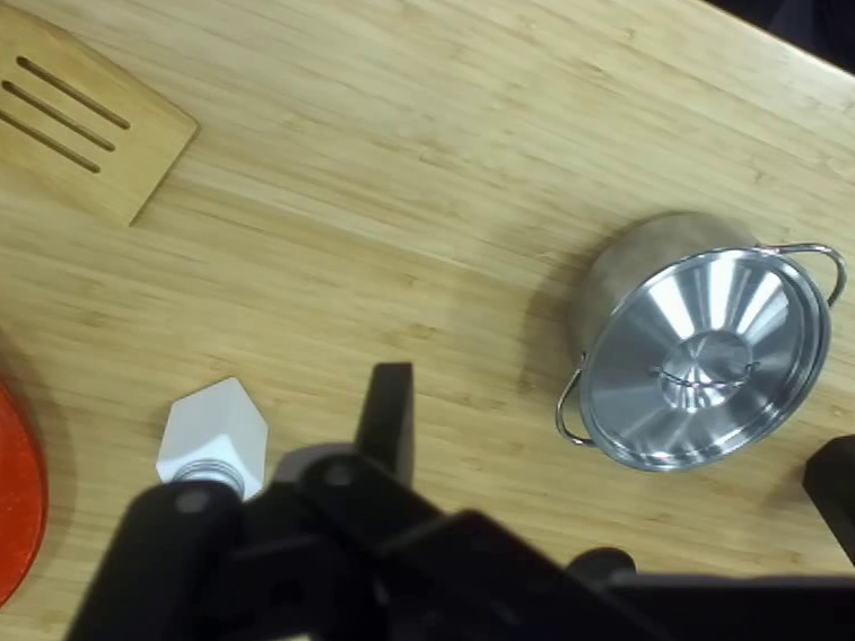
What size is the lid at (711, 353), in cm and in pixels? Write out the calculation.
True size ≈ 12.4 cm
Endpoints: (582, 418), (822, 298)
Size in pixels = √((822 − 582)² + (418 − 298)²) = 268 px
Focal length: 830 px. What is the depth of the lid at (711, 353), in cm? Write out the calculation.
Distance from the camera = focal length × true size ÷ size in pixels = 830 × 12.4 ÷ 268 = 38.4 cm
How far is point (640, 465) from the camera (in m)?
0.405
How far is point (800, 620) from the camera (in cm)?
9.0
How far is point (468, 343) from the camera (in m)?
0.425
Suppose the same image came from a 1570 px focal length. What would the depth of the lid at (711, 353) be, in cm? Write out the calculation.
Distance from the camera = focal length × true size ÷ size in pixels = 1570 × 12.4 ÷ 268 = 72.6 cm
